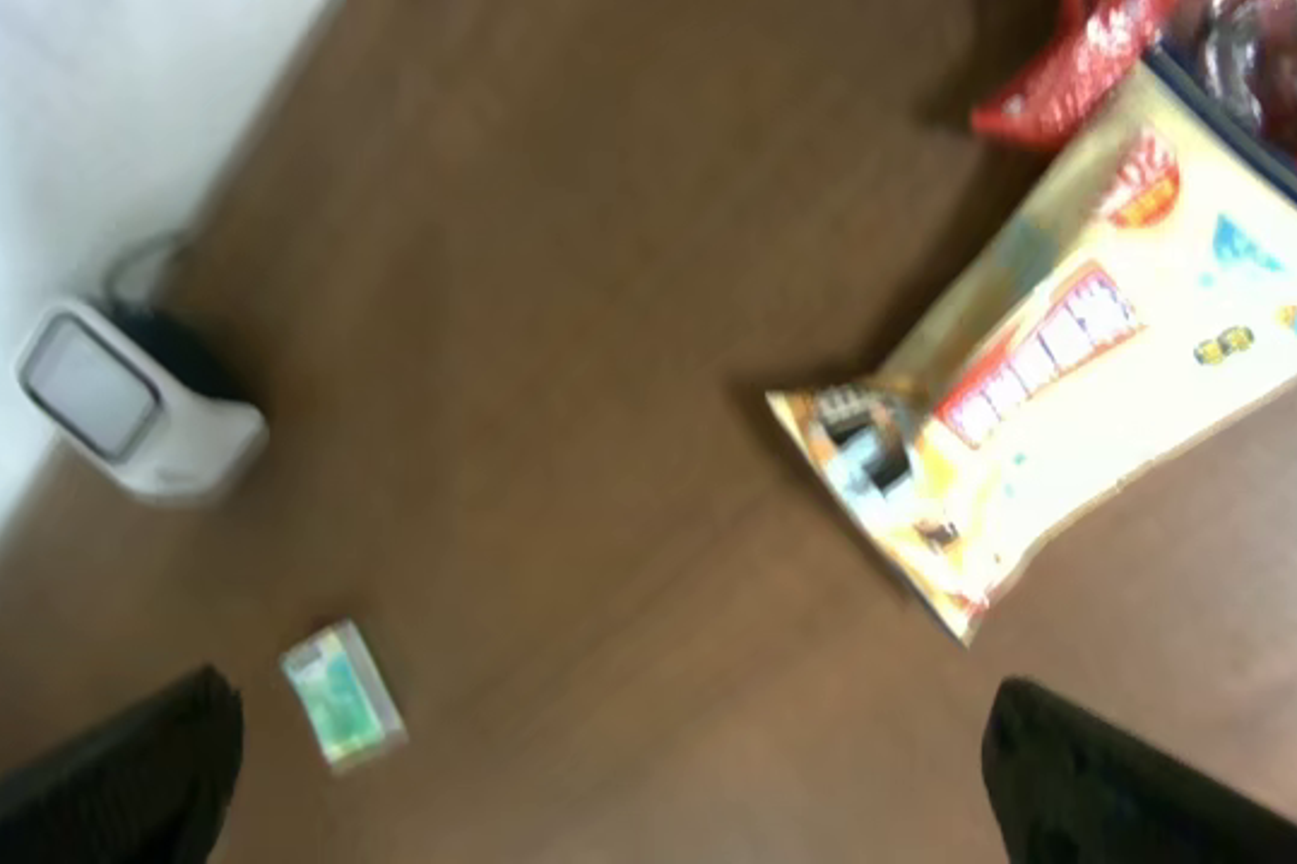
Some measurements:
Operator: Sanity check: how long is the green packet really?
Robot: 8.9 cm.
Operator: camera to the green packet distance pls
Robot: 52.6 cm.
